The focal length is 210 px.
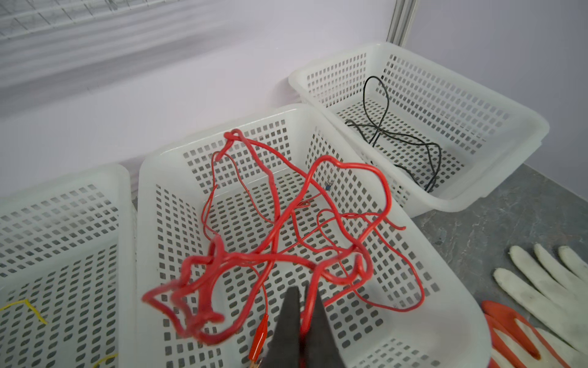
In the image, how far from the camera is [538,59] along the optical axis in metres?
0.368

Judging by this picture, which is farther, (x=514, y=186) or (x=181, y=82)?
(x=514, y=186)

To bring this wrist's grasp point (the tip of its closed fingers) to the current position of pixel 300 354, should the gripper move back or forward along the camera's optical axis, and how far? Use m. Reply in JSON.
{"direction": "back", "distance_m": 0.028}

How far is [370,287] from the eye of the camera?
27.3 cm

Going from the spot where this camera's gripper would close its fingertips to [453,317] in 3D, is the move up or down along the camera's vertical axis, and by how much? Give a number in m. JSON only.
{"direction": "down", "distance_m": 0.061}

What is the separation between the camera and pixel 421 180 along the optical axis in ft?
1.203

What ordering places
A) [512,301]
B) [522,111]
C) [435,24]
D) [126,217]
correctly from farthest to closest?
[435,24]
[522,111]
[512,301]
[126,217]

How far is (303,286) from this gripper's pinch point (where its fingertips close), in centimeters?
20.3

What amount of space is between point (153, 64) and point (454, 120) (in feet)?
1.709

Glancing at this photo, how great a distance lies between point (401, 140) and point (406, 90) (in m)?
0.118

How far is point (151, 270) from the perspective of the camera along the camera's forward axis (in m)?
0.199

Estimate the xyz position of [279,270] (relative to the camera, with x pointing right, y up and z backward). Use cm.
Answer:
(-2.6, -11.6, -28.8)

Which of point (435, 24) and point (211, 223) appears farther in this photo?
point (435, 24)

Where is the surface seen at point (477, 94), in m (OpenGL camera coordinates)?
(0.307, 0.139, -0.353)

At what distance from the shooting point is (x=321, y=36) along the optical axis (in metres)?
0.434

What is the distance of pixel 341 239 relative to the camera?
310mm

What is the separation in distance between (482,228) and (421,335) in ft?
0.706

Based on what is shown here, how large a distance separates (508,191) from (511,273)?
14.8cm

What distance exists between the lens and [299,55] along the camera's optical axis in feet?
1.420

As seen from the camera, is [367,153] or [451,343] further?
[367,153]

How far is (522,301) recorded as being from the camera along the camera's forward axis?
260 millimetres

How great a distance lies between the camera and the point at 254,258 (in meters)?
0.099

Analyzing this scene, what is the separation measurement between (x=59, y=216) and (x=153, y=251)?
186 mm

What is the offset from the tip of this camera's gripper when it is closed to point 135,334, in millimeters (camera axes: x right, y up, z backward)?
(-133, -67, -75)

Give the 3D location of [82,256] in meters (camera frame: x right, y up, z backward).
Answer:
(-0.323, -0.105, -0.308)

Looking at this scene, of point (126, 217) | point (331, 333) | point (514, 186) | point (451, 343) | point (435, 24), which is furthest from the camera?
point (435, 24)

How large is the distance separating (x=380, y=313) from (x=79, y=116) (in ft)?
1.571
